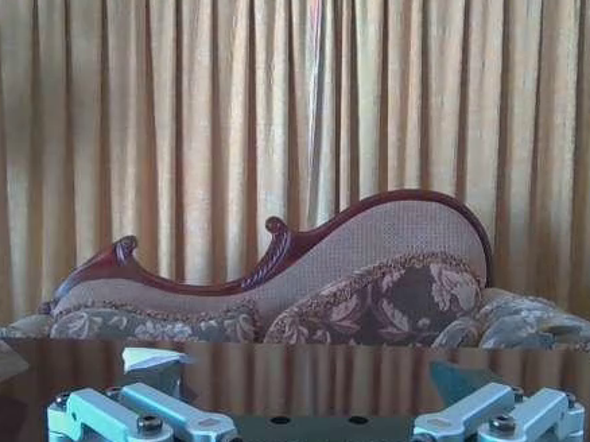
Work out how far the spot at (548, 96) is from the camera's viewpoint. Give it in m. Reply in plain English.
From the viewpoint of this photo, the spot at (548, 96) is 2.531 meters away.
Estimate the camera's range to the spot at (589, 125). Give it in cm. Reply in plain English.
Relative to the camera, the spot at (589, 125) sits at a depth of 252.4 centimeters.
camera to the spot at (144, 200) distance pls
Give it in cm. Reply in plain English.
From the viewpoint of this photo, the spot at (144, 200) is 252.2 centimeters away.
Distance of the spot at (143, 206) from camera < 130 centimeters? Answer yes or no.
No.
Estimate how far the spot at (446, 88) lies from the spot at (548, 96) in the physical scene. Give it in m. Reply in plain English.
distance from the spot at (548, 96) to the spot at (446, 88) is roughly 0.483 meters
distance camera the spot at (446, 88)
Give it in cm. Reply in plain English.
The spot at (446, 88) appears at a camera distance of 252.7 centimeters.
